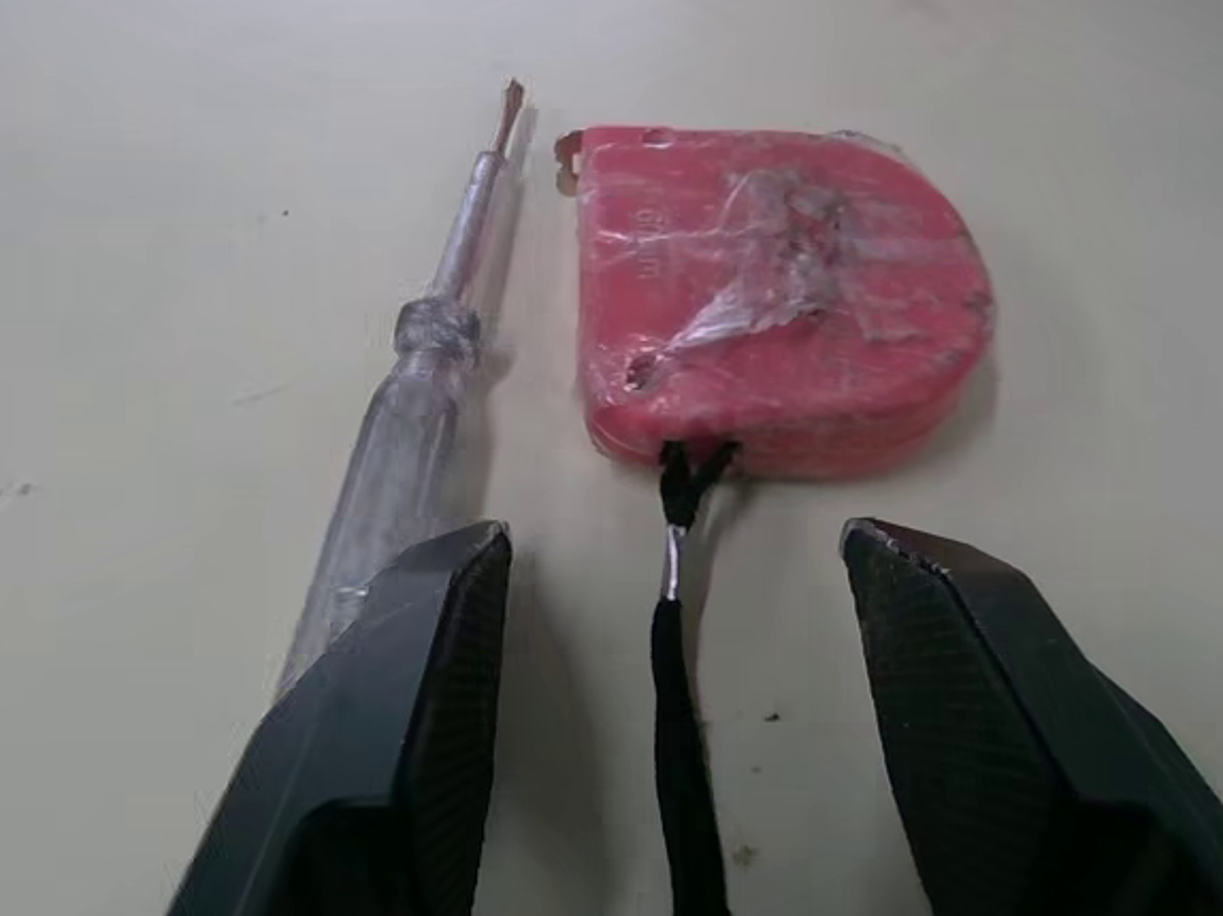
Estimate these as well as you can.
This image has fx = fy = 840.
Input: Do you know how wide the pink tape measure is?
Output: about 58 mm
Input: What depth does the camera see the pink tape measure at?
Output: about 112 mm
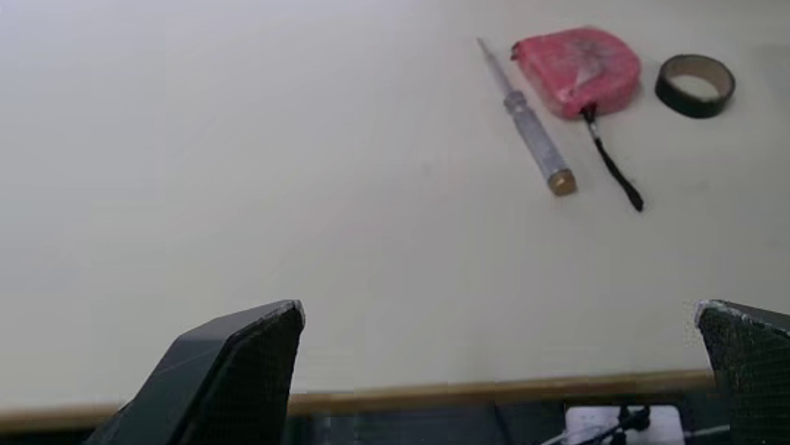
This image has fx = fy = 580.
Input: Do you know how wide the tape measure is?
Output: about 60 mm
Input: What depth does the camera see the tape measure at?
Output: about 311 mm
